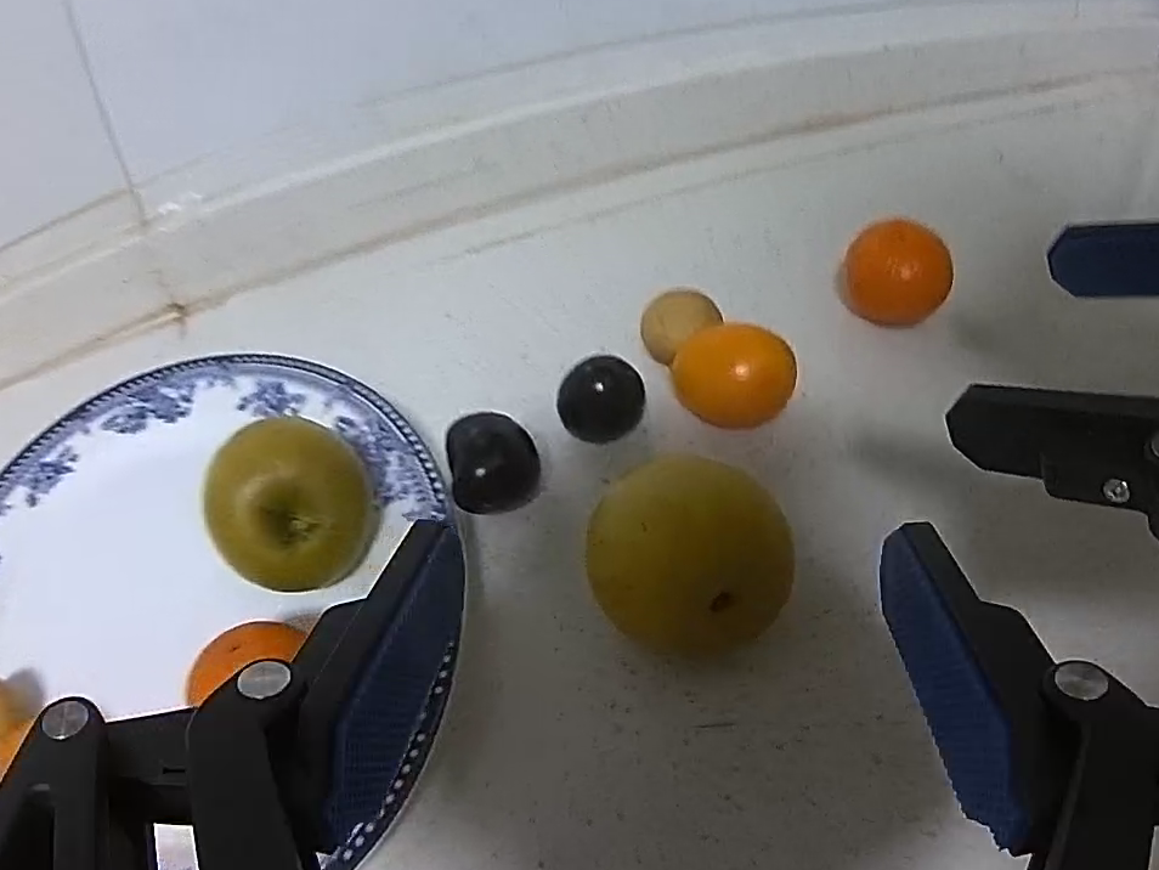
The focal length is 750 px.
<question>Excluding the object nearer the right edge of the view, which one remains, the green apple or the yellow-green pear?</question>
<answer>the green apple</answer>
<question>Which would a tape measure from the camera show a smaller reading for, the yellow-green pear or the small tan fruit seen at column 680, row 325?</question>
<answer>the yellow-green pear</answer>
<question>Exchanging the green apple with the yellow-green pear, does the green apple travel toward the image's left or right side?</question>
<answer>right</answer>
<question>With focus locked on the yellow-green pear, does the small tan fruit seen at column 680, row 325 sit behind the focus or in front of the focus?</question>
<answer>behind the focus</answer>
